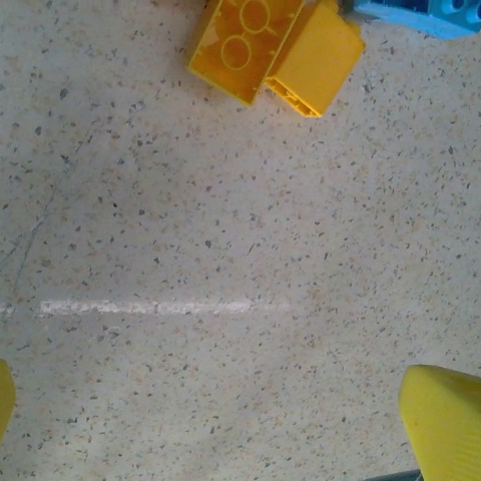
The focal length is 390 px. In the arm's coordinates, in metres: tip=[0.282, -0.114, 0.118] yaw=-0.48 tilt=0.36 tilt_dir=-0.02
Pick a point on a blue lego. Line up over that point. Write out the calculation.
Blue lego: pixel (443, 19)
Spot straight below the gripper: (134, 245)
Gap right in the image ≈ 0.144 m
Gap up in the image ≈ 0.102 m
Image right, in the arm's axes = (cos(yaw), sin(yaw)) = (cos(-0.48), sin(-0.48)) = (0.887, -0.462)
Image up, in the arm's axes = (-sin(yaw), cos(yaw)) = (0.462, 0.887)
Move = gap right × image right + gap up × image up = 0.144 × (0.887, -0.462) + 0.102 × (0.462, 0.887) = (0.175, 0.024) m
Target = tip + move = (0.282, -0.114) + (0.175, 0.024) = (0.457, -0.090) m
Distance to move = √(0.175² + 0.024²) = 0.177 m
Lined up before moving (within 0.02 m)? 0.177 ≥ 0.02, so no
